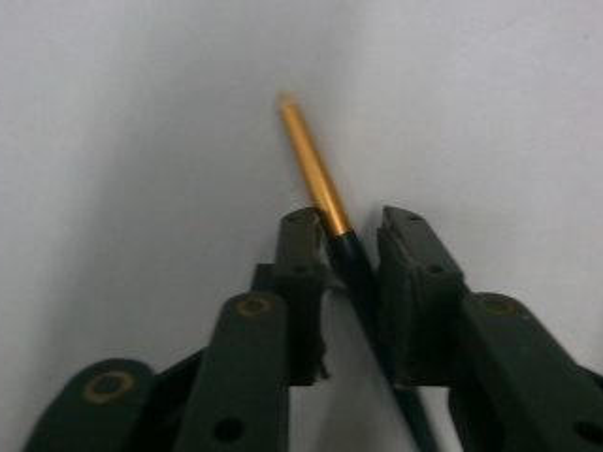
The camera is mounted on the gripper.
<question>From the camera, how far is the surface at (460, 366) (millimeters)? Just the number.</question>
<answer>69</answer>
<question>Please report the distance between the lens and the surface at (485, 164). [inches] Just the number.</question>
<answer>4.2</answer>
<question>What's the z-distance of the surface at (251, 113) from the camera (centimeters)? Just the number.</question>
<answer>10.9</answer>
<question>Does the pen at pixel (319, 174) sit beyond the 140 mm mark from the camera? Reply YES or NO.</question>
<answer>NO</answer>
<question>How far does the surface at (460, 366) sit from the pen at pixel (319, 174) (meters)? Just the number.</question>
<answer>0.055</answer>
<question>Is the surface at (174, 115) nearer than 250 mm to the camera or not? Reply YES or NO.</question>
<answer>YES</answer>
